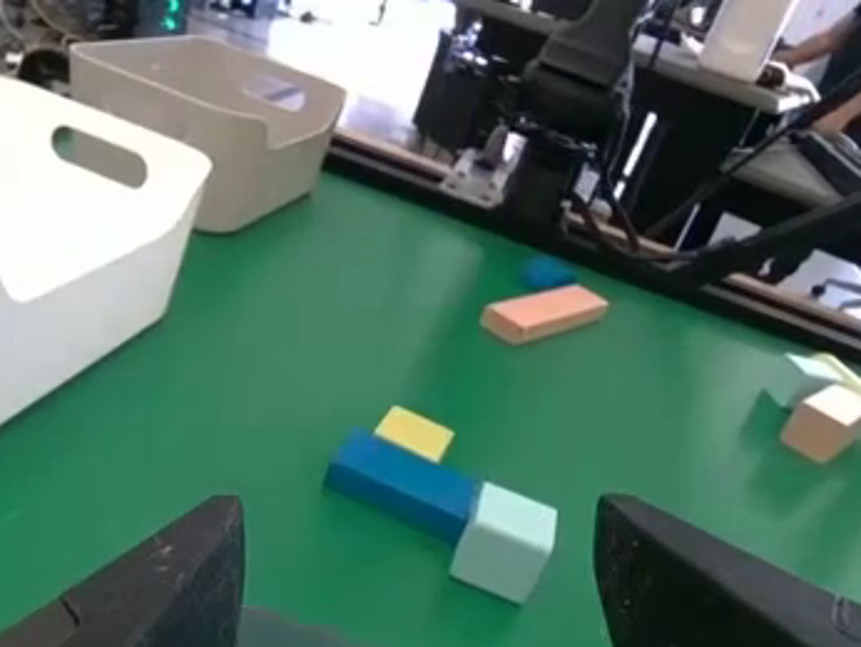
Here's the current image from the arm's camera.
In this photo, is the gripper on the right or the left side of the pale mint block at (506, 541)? left
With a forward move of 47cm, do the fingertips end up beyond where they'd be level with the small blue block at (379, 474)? yes
